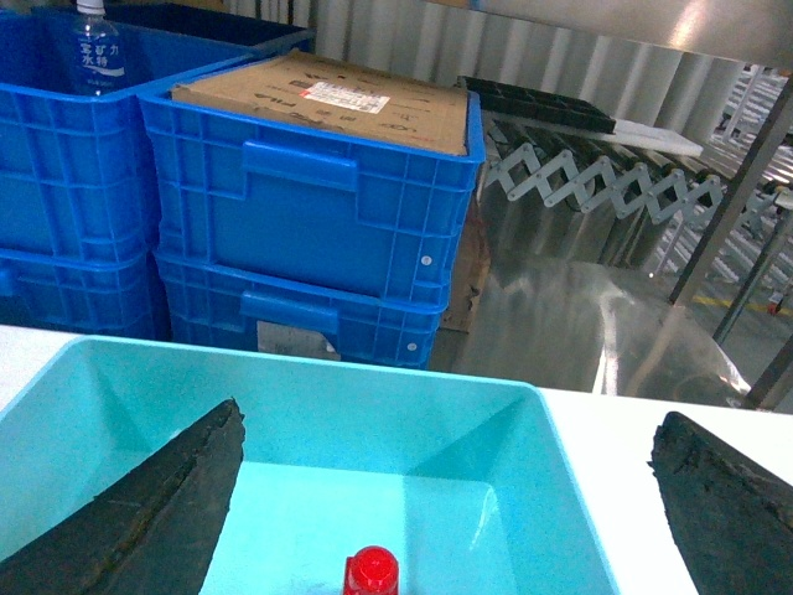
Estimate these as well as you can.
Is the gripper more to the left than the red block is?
No.
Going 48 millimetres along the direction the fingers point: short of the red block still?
Yes.
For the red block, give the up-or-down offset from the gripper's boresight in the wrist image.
188 millimetres down.
